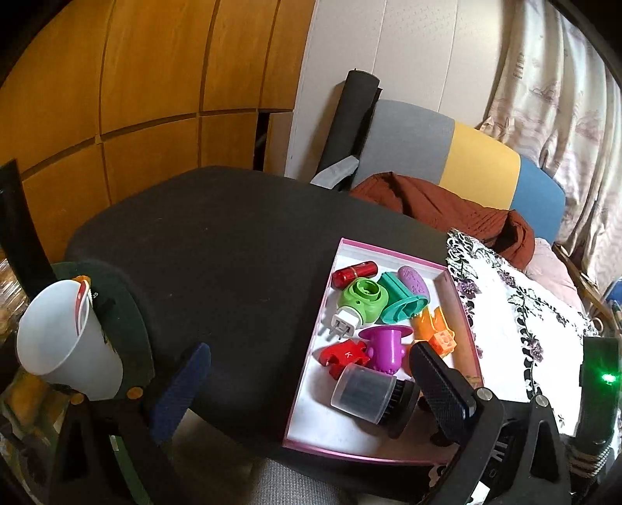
> Which is at a greater distance from the camera, the purple cup near [385, 348] or the black table near [233, 241]?
the black table
> Taking 30 centimetres as the threshold, is the pink-rimmed white tray near [311, 403] beyond it from the camera? (yes/no)
no
> what is distance of the teal mould near [400, 299] to the camera
Use cm.
~26.1 centimetres
> Has the rust-brown garment near [447, 210] got more than 40 centimetres of space between it and the camera? (yes/no)
yes
> depth of pixel [265, 311]
Use cm.
~26.2 centimetres
> Could you estimate how far pixel [207, 332] is from the camera, in cm?
~22.8 centimetres
> Distance of pixel [332, 310] from the lens, in cm?
~27.3 centimetres
> Pixel [283, 150] is how far from the camera, in cm?
~129.0 centimetres
